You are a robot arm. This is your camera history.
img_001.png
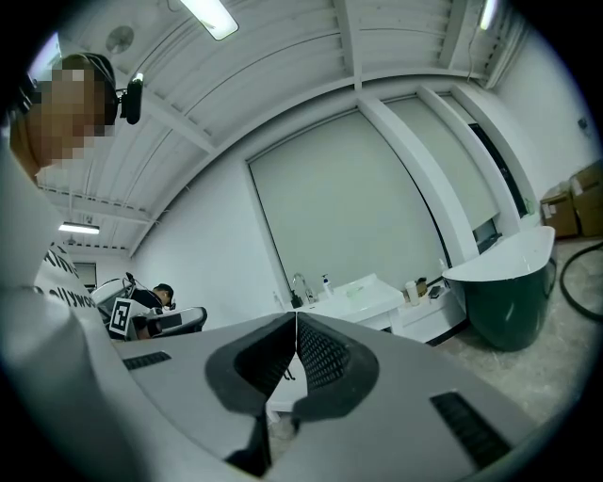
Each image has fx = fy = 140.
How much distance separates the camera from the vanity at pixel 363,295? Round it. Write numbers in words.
Seventy-two centimetres.
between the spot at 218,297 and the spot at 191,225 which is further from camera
The spot at 191,225.
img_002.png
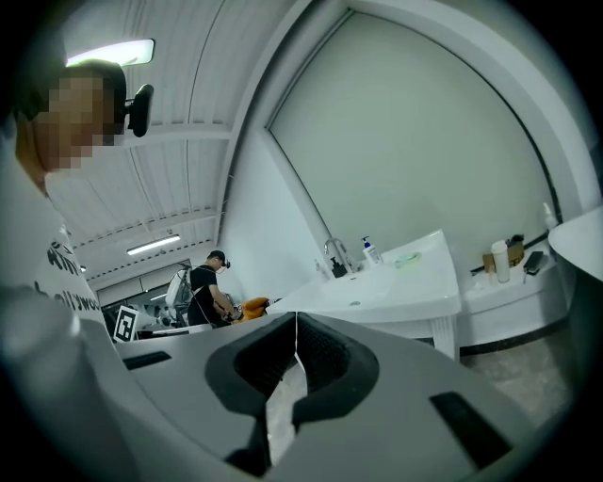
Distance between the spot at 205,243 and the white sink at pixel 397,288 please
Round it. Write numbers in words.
Four hundred eighty-one centimetres.
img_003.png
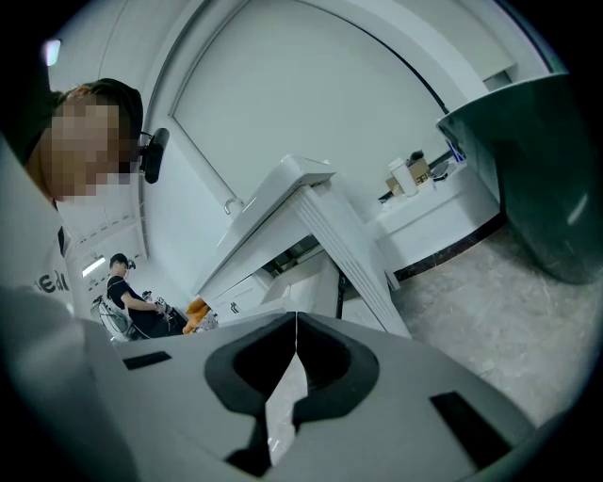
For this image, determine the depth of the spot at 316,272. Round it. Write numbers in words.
Forty-three centimetres.
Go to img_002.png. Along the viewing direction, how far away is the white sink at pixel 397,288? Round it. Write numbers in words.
Thirty-six centimetres.
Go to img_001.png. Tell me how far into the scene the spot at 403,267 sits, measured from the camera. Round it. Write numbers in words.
One hundred seven centimetres.
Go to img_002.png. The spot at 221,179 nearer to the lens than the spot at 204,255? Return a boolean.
True
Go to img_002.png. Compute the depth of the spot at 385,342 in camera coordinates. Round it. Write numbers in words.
Six centimetres.
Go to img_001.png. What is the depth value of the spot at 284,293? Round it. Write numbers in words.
One hundred twenty-three centimetres.
